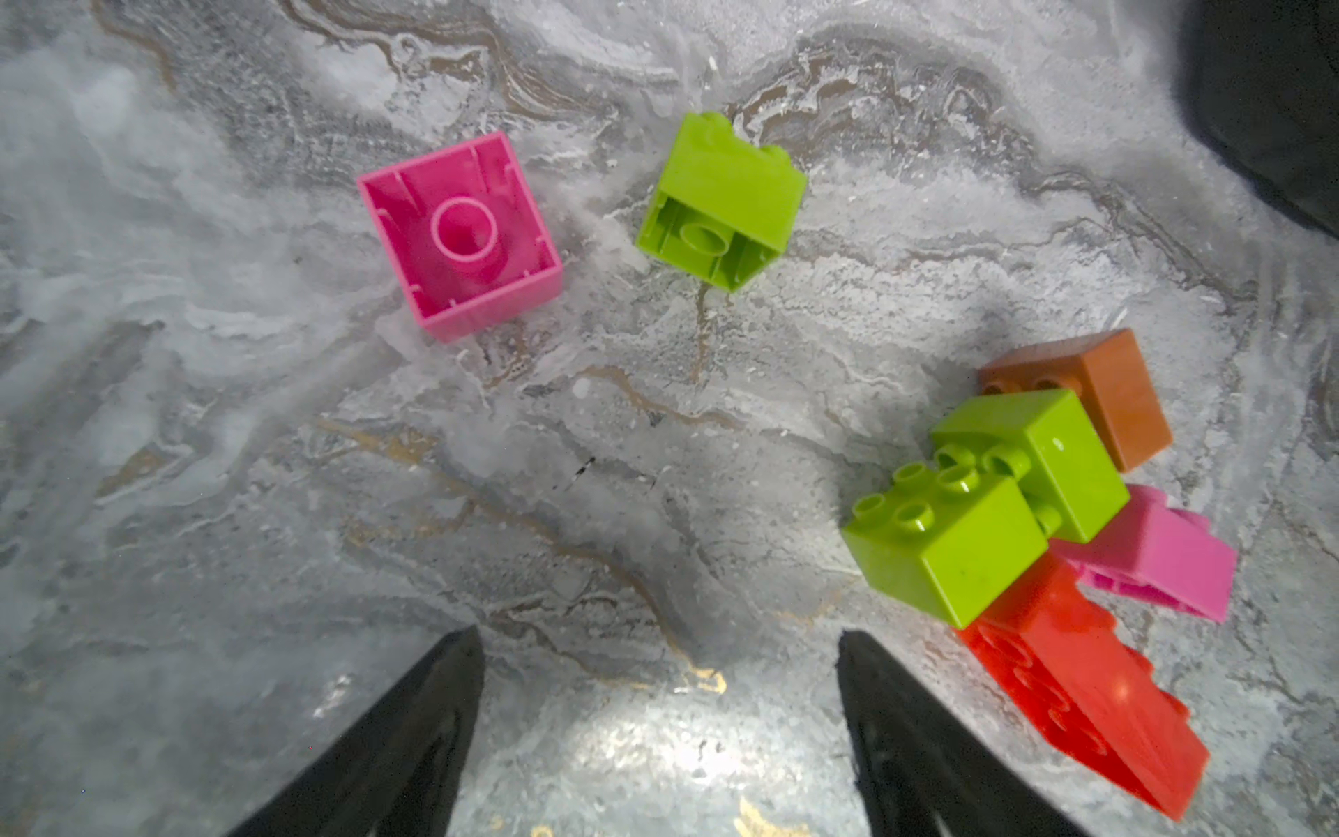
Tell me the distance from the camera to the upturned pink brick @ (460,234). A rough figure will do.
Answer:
approximately 11 centimetres
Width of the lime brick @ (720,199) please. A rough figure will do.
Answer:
approximately 3 centimetres
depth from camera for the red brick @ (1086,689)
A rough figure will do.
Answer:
approximately 11 centimetres
